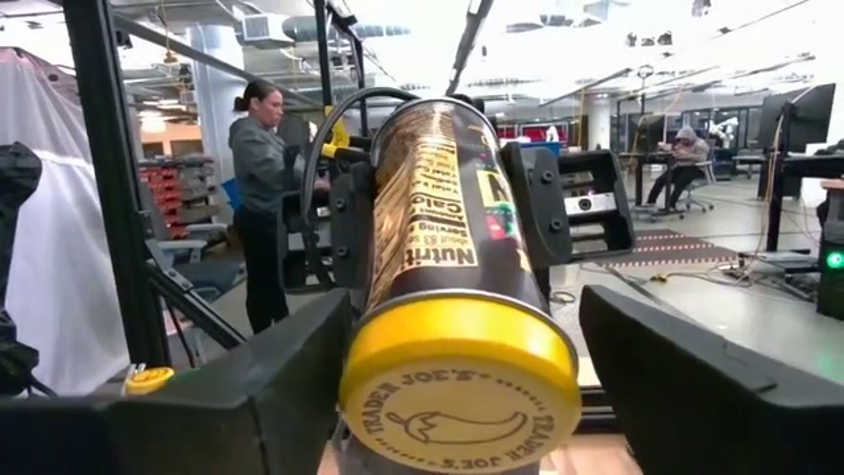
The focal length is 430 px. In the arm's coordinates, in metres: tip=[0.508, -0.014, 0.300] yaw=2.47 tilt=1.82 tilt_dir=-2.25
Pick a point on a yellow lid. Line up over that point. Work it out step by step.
Yellow lid: pixel (462, 395)
Where the gripper would land: (460, 307)
Gap right in the picture ~ -0.003 m
Gap up in the picture ~ -0.029 m
Picture right, in the arm's axes = (cos(yaw), sin(yaw)) = (cos(2.47), sin(2.47)) = (-0.783, 0.622)
Picture up, in the arm's axes = (-sin(yaw), cos(yaw)) = (-0.622, -0.783)
Move = gap right * picture right + gap up * picture up = -0.003 * (-0.783, 0.622) + (-0.029) * (-0.622, -0.783) = (0.020, 0.021) m
Goal = tip + move = (0.508, -0.014) + (0.020, 0.021) = (0.528, 0.007) m
Distance to move = sqrt(0.020**2 + 0.021**2) = 0.029 m
Lined up to begin with (within 0.02 m)? 0.029 >= 0.02, so no
